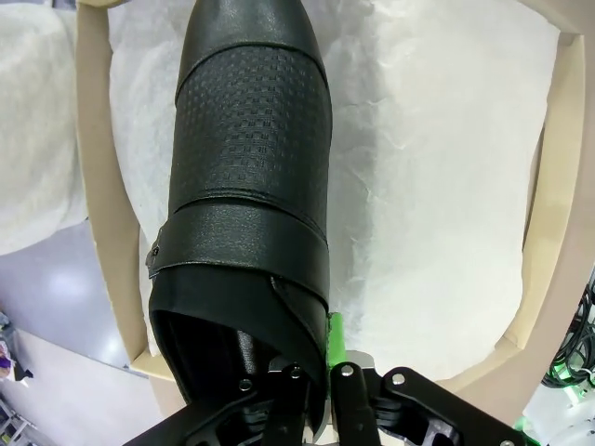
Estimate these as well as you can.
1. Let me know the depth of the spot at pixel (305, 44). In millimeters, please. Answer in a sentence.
Measured from the camera, the spot at pixel (305, 44) is 126 mm away.
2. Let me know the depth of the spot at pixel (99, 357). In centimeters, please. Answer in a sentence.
The spot at pixel (99, 357) lies at roughly 200.5 cm from the camera.
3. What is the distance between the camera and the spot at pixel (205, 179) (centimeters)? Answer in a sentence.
Measured from the camera, the spot at pixel (205, 179) is 10.9 cm away.
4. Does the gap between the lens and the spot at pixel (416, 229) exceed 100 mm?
yep
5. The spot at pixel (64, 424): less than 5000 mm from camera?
yep
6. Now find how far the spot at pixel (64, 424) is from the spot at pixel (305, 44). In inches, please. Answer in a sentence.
The segment joining the spot at pixel (305, 44) and the spot at pixel (64, 424) has a length of 161.6 in.
